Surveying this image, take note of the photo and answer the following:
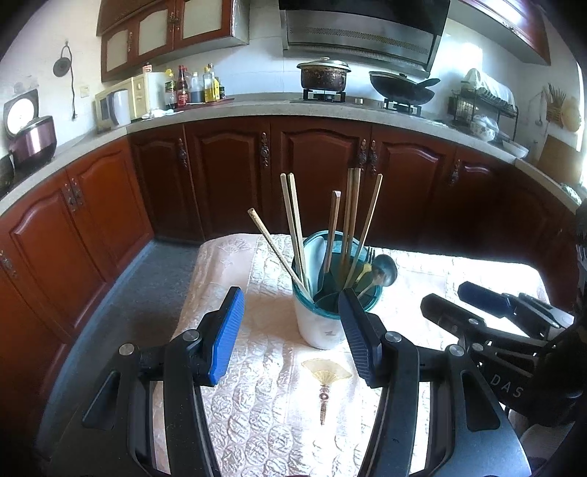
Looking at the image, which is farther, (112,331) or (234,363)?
(112,331)

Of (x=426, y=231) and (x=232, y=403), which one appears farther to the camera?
(x=426, y=231)

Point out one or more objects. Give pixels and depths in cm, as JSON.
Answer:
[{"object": "grey floor", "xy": [121, 316], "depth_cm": 86.4}, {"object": "cream quilted cloth", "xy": [272, 422], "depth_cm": 22.0}, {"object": "spoon", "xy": [383, 270], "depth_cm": 25.7}]

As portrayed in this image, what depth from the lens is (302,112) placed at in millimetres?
749

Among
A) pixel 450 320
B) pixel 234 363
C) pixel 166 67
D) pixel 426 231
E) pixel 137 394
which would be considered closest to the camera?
pixel 137 394

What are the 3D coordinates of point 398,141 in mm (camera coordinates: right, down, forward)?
(430, -393, 764)

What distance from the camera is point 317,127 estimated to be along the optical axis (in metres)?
0.791

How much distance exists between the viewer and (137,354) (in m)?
0.064

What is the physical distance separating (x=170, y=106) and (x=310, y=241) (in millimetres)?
1288

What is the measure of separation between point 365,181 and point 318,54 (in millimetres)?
858

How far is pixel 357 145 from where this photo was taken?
2.656ft

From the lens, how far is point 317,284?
324mm

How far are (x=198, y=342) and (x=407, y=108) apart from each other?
1.239 meters

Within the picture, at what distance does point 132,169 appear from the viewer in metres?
0.973

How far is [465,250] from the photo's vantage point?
3.230 feet

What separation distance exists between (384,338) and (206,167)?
104.5 centimetres

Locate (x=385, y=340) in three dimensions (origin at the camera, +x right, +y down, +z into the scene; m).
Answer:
(0.035, 0.037, 0.073)

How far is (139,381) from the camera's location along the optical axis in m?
0.053
